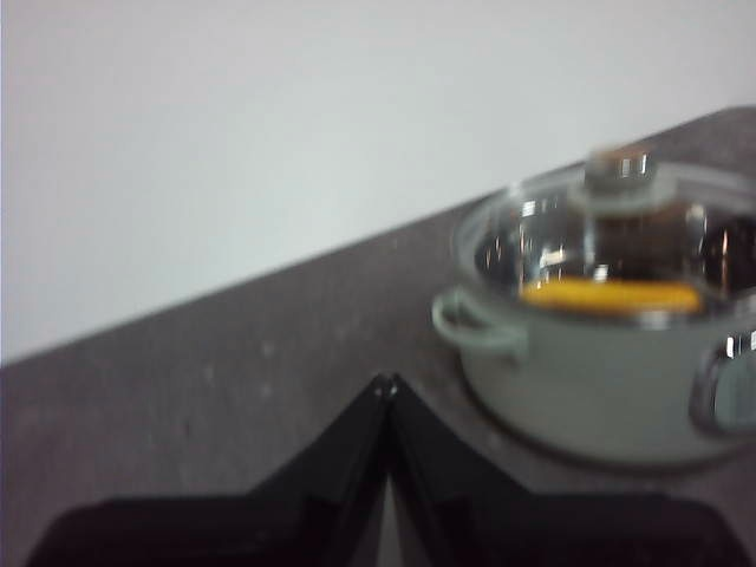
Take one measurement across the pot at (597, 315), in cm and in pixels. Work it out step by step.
Real size ≈ 20.6 cm
Edges: (594, 155), (594, 458)
Size in the image = 458 - 155 = 303 px
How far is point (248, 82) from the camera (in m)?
0.67
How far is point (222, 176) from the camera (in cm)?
69.9
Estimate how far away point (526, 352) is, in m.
0.34
